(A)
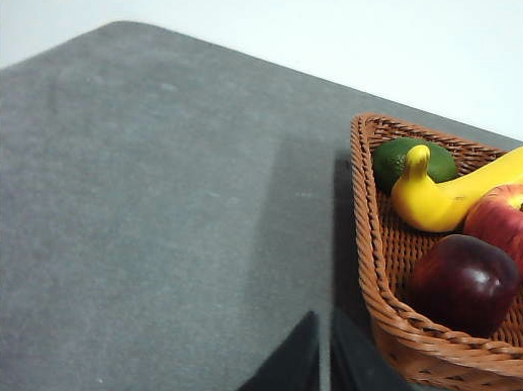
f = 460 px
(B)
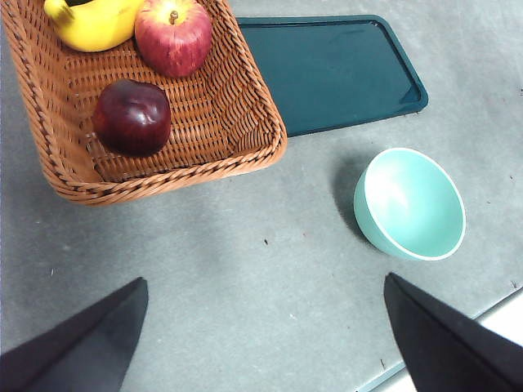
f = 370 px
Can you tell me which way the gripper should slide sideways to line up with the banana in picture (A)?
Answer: right
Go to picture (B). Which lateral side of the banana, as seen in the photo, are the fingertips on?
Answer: right
